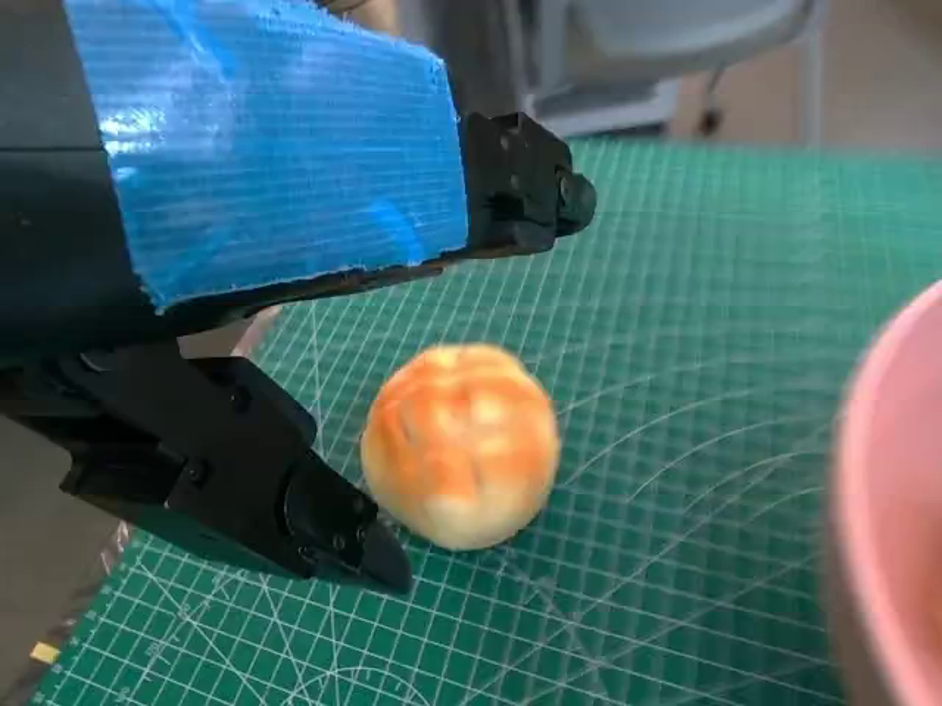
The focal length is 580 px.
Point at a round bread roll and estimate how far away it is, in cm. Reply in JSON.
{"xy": [458, 444], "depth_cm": 19.3}
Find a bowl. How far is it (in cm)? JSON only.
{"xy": [889, 499], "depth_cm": 15.0}
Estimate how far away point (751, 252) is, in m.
0.273
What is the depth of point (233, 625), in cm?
21.1
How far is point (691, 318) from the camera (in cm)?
25.7
